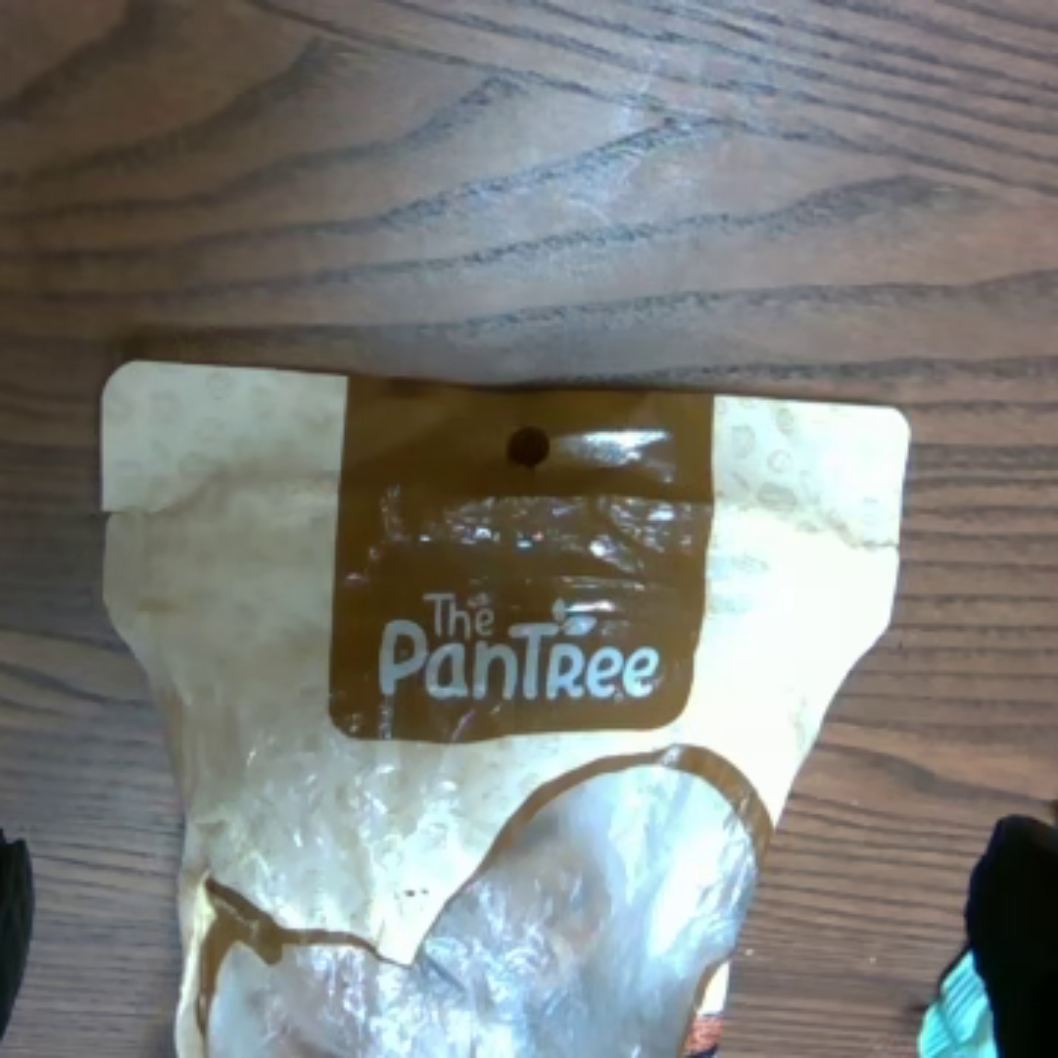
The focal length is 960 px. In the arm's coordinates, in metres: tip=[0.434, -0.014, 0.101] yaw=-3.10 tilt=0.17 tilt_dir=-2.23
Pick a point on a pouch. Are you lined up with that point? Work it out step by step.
Pouch: pixel (509, 589)
Where the gripper would land: (415, 575)
Offset right in the image ≈ 0.017 m
Offset up in the image ≈ -0.004 m
Image right, in the arm's axes = (cos(yaw), sin(yaw)) = (cos(-3.10), sin(-3.10)) = (-0.999, -0.042)
Image up, in the arm's axes = (-sin(yaw), cos(yaw)) = (0.042, -0.999)
Move = offset right × image right + offset up × image up = 0.017 × (-0.999, -0.042) + (-0.004) × (0.042, -0.999) = (-0.017, 0.003) m
Target = tip + move = (0.434, -0.014) + (-0.017, 0.003) = (0.417, -0.011) m
Distance to move = √((-0.017)² + 0.003²) = 0.017 m
Lined up (within 0.02 m)? 0.017 < 0.02, so yes
